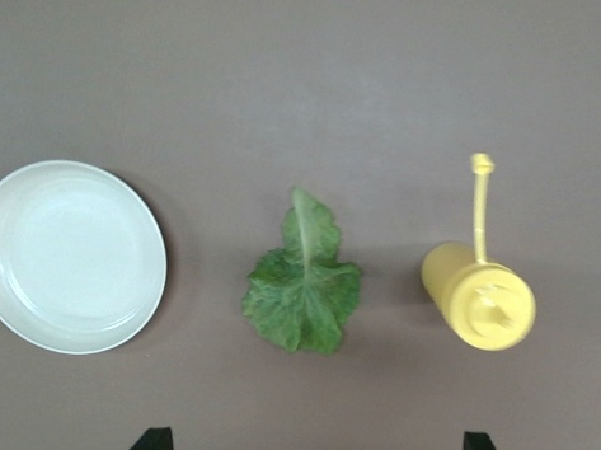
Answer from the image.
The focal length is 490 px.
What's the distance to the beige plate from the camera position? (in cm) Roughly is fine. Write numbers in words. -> fifty-one centimetres
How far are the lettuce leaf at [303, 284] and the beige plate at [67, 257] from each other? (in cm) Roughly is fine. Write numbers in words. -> twenty-five centimetres
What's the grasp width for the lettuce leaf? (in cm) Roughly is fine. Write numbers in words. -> eleven centimetres
